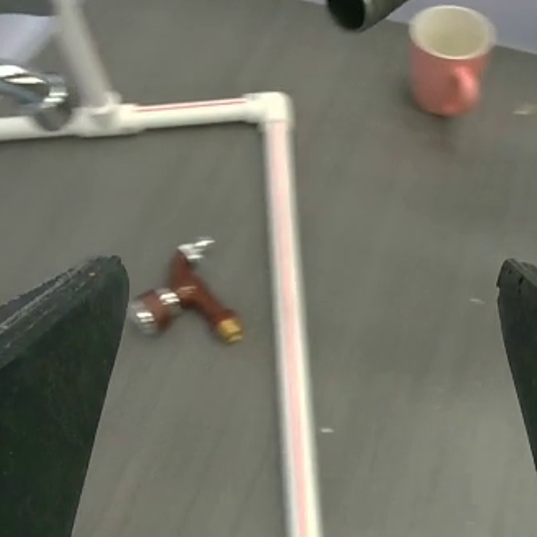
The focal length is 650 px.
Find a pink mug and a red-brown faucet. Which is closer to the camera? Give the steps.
Pink mug: pixel (452, 38), depth ≈ 71.9 cm
Red-brown faucet: pixel (151, 311), depth ≈ 57.5 cm
Compare the depths: 57.5 < 71.9
Closer to the camera: red-brown faucet
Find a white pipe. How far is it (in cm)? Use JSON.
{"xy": [100, 99], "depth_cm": 68.6}
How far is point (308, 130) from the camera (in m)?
0.735
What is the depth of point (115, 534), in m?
0.502
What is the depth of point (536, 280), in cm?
12.4
